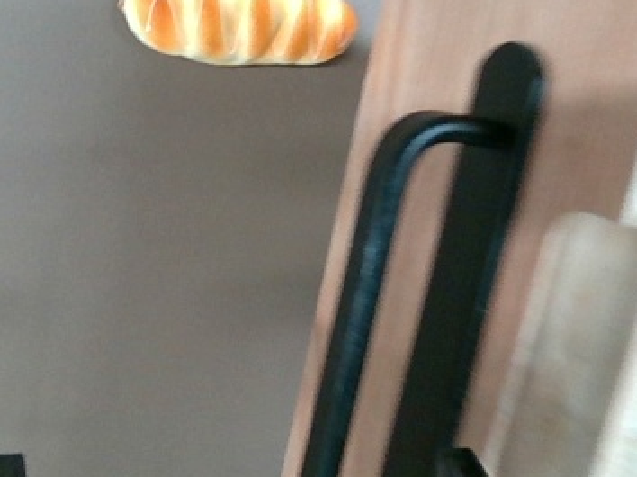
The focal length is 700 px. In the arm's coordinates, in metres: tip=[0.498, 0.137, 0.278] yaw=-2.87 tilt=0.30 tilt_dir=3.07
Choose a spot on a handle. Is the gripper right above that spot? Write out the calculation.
Handle: at (429, 339)
Going straight down, the gripper lands at: (128, 180)
Offset right in the picture ≈ 0.061 m
Offset up in the picture ≈ 0.007 m (as if seen from straight overhead; perspective puts the point's pixel below the landing spot)
Picture right, in the arm's axes = (cos(yaw), sin(yaw)) = (cos(-2.87), sin(-2.87)) = (-0.963, -0.268)
Picture up, in the arm's axes = (-sin(yaw), cos(yaw)) = (0.268, -0.963)
Move = offset right × picture right + offset up × picture up = 0.061 × (-0.963, -0.268) + 0.007 × (0.268, -0.963) = (-0.057, -0.023) m
Target = tip + move = (0.498, 0.137) + (-0.057, -0.023) = (0.441, 0.114) m
Length of the move = √((-0.057)² + (-0.023)²) = 0.061 m
Lined up (within 0.02 m)? 0.061 ≥ 0.02, so no
